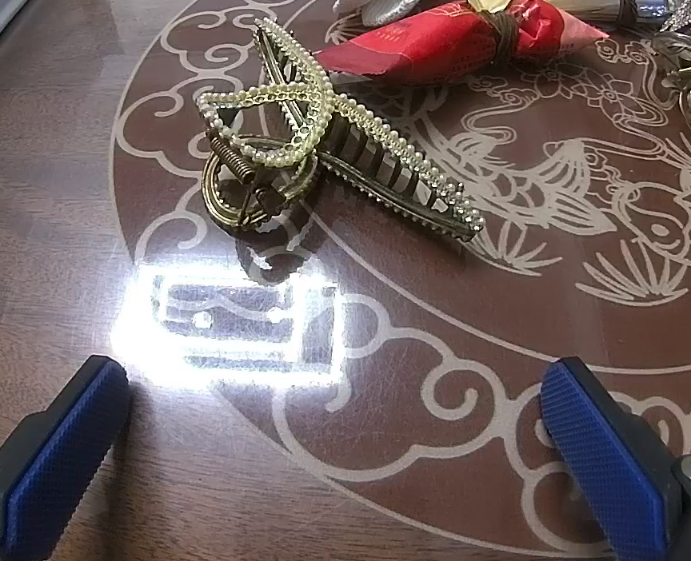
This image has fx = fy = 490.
1. Camera distance of point (347, 353), in centimeters?
Approx. 12.9 centimeters
2. What's the z-distance of point (8, 388) from the camera, in centimeters?
Approx. 12.0 centimeters
3. What is the distance between the camera and point (420, 181), in centimeters?
Approx. 13.4 centimeters
4. Need to know the nearer one: point (129, 228) or point (81, 441).
Point (81, 441)
